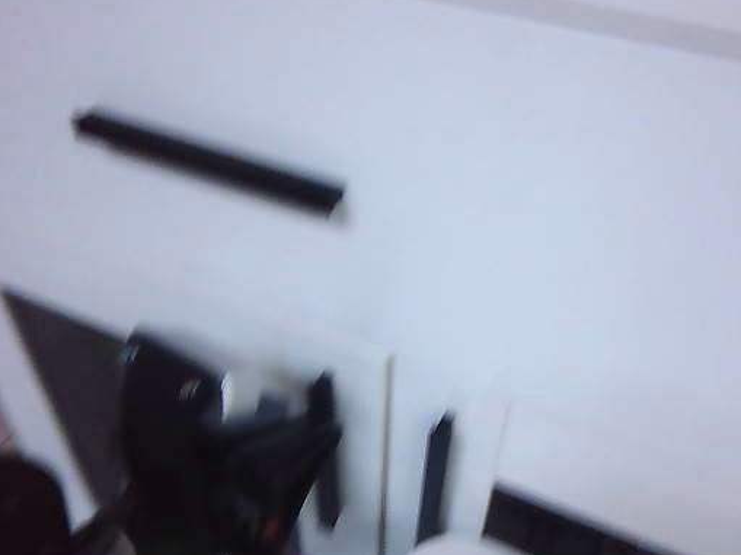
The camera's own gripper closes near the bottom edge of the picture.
Advance the TCP 44 centimetres along its approach direction: would it remain short of the black drawer handle at <312, 194>? Answer yes or no.
no
How far do the fingertips need to slide left or right to match up with the black drawer handle at <312, 194>? Measure in centimeters. Roughly is fine. Count left as positive.
5
